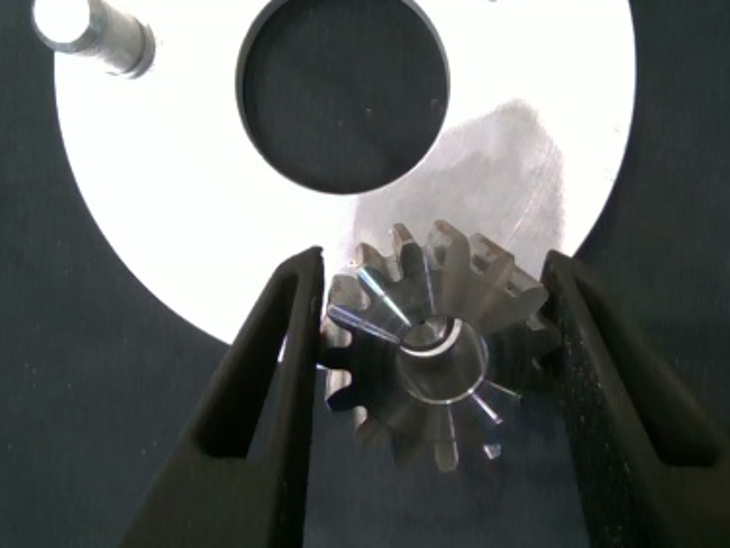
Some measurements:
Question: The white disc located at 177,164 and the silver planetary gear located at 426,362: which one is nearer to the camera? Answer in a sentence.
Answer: Of the two, the white disc located at 177,164 and the silver planetary gear located at 426,362, the one nearest the camera is the silver planetary gear.

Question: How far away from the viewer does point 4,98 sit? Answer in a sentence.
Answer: Along the camera's viewing axis, point 4,98 is 15.8 cm out.

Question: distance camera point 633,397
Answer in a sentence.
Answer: Judging by eye, point 633,397 is 9.2 cm from the camera.

